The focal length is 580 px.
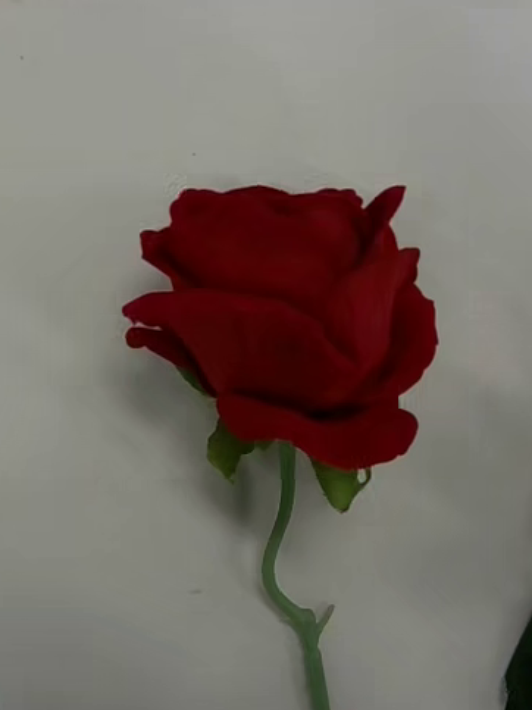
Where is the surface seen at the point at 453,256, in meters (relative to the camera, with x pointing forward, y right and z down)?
(0.214, 0.068, -0.036)

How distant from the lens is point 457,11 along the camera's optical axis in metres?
0.22

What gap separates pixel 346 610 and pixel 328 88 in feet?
0.60

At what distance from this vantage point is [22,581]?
178 mm

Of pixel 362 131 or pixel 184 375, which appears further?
pixel 362 131

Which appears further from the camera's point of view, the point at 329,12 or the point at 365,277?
the point at 329,12

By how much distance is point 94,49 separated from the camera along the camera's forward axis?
0.19 meters

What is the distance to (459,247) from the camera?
21.4 cm

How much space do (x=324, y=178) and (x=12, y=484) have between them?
14.5 cm

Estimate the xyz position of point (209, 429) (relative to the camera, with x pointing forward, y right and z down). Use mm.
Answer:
(193, -19, 25)

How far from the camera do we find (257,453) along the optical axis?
196 mm

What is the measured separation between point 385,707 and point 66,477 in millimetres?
144

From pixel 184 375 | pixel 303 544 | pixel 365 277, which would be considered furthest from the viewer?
pixel 303 544

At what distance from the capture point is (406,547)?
0.21 metres

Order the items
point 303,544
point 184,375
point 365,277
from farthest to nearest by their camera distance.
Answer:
point 303,544 → point 184,375 → point 365,277

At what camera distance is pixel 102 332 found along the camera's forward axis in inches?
7.28

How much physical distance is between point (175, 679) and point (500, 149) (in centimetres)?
22.3

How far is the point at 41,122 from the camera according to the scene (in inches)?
7.16

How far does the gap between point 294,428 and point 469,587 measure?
0.382ft

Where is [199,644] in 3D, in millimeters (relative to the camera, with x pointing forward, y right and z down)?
(190, -23, 99)

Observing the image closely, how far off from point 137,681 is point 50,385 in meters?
0.10

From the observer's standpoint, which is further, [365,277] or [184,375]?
[184,375]

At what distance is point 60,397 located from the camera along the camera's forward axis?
182 mm
